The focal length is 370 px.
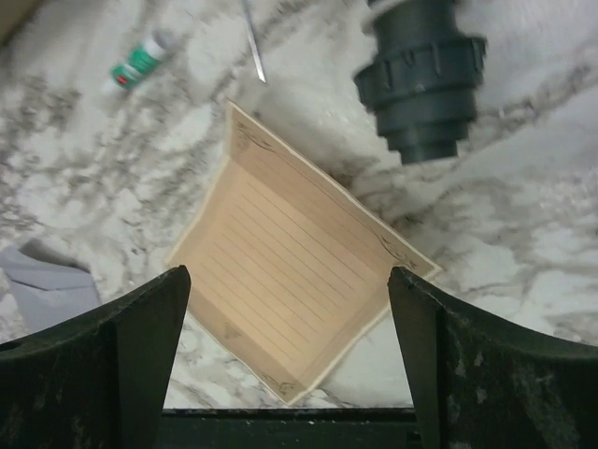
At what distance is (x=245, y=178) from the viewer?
1.021 feet

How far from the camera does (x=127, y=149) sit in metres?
0.361

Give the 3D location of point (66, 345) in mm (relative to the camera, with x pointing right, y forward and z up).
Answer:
(-49, 76, -25)

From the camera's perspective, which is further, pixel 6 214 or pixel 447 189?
pixel 6 214

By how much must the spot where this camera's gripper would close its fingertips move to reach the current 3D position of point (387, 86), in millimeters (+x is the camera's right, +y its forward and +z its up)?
(48, 31, 89)

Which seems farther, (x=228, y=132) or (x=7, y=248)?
(x=7, y=248)

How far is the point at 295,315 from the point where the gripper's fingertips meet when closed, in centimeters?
19.6

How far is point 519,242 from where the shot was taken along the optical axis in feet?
0.770

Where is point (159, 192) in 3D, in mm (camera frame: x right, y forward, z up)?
(-141, 361, 35)

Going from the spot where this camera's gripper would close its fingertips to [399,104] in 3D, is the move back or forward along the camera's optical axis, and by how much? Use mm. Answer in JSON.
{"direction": "forward", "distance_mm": 32}

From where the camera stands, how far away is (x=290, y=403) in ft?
1.230

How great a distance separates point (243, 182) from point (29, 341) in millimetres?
243

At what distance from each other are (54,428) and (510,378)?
86mm

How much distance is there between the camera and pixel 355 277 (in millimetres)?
296

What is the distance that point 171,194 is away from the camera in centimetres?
35.5

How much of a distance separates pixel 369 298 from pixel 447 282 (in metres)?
0.062

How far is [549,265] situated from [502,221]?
0.132 ft

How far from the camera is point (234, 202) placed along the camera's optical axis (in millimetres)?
325

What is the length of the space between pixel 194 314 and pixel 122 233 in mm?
122

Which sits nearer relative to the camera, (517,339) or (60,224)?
(517,339)

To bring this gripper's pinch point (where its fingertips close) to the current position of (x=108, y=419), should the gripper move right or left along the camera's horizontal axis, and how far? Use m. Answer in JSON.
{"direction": "left", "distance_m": 0.041}

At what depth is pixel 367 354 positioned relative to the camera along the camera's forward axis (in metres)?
0.315

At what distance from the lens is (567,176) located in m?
0.212

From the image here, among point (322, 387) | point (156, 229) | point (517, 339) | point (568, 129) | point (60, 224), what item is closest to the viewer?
point (517, 339)

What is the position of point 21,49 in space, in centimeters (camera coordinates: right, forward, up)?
(-29.8, 38.4, 18.8)

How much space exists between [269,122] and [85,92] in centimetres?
21.3

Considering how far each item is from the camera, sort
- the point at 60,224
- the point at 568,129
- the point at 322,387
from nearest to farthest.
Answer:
the point at 568,129 < the point at 322,387 < the point at 60,224
